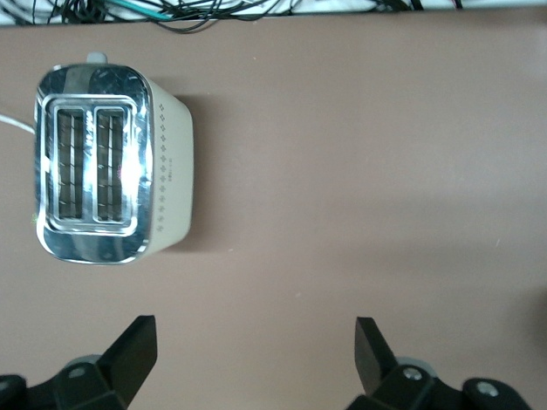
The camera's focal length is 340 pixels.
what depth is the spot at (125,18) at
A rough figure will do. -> 0.58 m
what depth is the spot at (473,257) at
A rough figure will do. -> 0.55 m
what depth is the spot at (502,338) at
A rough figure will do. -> 0.55 m
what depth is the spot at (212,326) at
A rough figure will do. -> 0.59 m
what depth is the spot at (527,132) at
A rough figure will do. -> 0.54 m
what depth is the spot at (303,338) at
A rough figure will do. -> 0.58 m
